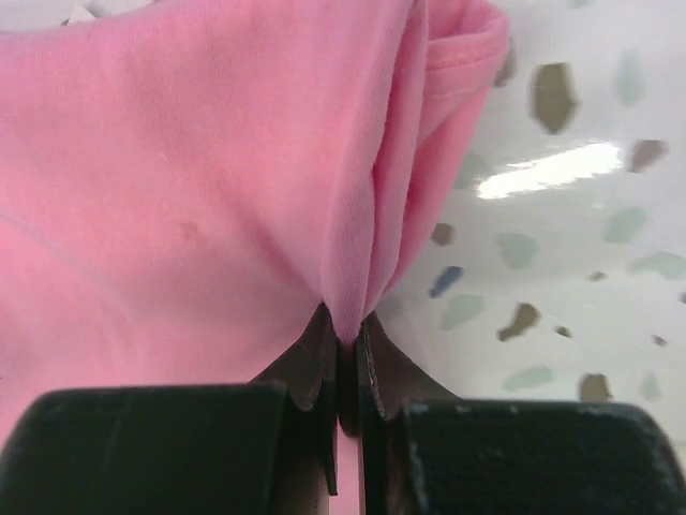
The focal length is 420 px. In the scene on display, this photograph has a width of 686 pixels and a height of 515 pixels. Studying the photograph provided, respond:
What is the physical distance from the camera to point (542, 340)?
0.164m

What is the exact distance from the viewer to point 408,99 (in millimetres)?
109

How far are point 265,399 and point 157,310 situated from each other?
14.4 centimetres

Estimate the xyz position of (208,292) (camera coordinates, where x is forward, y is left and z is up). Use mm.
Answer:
(155, 53, -10)

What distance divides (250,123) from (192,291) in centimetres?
6.5

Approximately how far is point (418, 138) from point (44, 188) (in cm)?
12.8

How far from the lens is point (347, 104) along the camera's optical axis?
0.371 ft

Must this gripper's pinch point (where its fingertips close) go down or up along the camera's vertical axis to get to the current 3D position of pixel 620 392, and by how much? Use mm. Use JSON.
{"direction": "down", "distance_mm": 34}

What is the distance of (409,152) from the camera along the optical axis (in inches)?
4.48

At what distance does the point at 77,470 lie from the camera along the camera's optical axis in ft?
0.098

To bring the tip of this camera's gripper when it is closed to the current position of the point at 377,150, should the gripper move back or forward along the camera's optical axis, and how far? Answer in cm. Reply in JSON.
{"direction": "back", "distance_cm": 3.9}

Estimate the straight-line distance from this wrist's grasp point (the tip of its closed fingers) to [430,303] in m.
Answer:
0.035

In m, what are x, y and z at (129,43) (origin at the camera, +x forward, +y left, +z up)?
(0.120, 0.064, 0.063)

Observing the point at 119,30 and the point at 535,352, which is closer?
the point at 119,30

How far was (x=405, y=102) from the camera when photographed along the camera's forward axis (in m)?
0.109

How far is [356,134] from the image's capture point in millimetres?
109

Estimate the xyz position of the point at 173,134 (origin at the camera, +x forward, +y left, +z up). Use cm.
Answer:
(13.1, 5.6, 4.1)

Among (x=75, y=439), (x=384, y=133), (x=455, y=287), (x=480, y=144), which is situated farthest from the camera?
(x=455, y=287)

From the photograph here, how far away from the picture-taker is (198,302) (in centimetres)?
15.8

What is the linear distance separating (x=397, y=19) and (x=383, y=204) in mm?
45

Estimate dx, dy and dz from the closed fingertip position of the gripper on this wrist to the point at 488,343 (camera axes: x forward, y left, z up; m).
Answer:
(0.019, -0.056, -0.014)

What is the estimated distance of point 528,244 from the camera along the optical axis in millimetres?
147

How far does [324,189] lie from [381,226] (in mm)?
21

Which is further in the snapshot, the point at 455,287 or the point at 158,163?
the point at 455,287

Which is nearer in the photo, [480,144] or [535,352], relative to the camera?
[480,144]

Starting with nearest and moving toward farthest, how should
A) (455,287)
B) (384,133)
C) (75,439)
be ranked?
(75,439), (384,133), (455,287)

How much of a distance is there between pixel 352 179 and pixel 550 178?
69 millimetres
